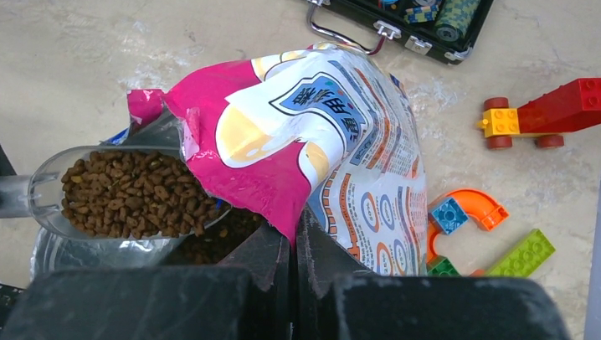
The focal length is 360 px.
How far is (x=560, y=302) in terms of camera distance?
0.439m

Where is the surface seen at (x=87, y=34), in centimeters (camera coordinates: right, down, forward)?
(-27.4, -17.4, 45.7)

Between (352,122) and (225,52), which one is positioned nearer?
(352,122)

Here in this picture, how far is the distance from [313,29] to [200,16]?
148mm

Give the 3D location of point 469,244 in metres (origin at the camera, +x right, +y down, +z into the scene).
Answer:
(0.205, 0.090, 0.443)

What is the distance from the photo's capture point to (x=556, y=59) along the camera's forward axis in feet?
1.551

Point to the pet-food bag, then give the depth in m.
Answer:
(336,141), 0.133 m

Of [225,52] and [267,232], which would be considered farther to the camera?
[225,52]

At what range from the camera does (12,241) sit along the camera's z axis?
1.399ft

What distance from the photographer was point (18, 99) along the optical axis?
17.51 inches

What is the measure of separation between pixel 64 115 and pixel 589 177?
66.4 centimetres

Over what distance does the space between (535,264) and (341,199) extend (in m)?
0.382

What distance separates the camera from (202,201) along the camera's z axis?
217 millimetres

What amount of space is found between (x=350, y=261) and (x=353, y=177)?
81 mm

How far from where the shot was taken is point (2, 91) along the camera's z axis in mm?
445

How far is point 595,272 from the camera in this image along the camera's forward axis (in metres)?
0.447

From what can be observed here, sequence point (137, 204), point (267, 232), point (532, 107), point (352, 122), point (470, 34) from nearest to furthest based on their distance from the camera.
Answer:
1. point (267, 232)
2. point (352, 122)
3. point (137, 204)
4. point (532, 107)
5. point (470, 34)

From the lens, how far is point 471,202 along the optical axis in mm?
437
